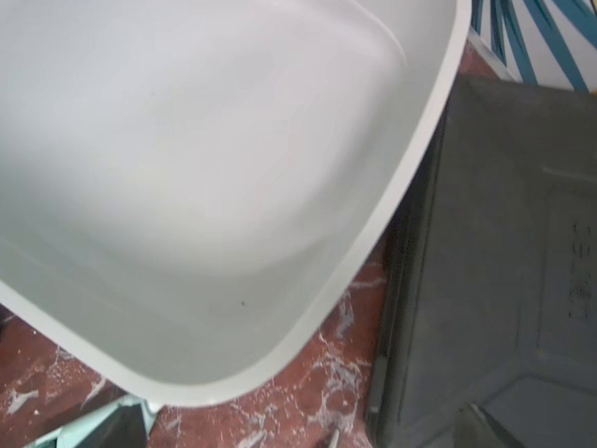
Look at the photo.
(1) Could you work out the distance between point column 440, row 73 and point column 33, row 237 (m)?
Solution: 0.316 m
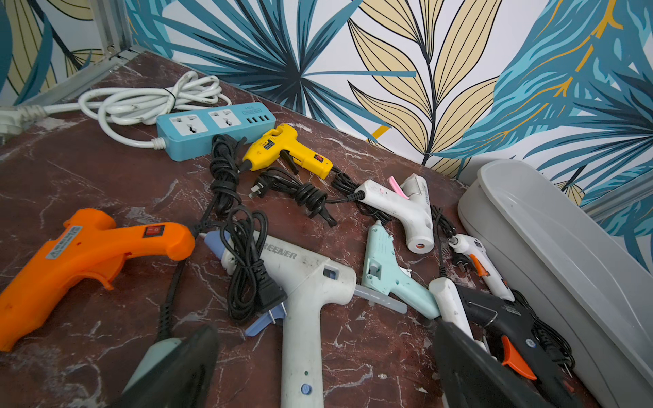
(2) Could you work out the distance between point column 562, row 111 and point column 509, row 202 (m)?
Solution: 0.213 m
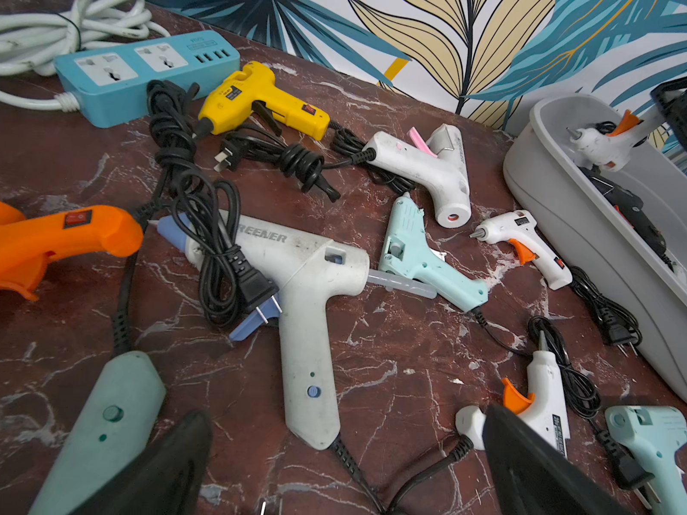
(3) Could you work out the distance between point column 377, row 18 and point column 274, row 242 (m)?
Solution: 0.377 m
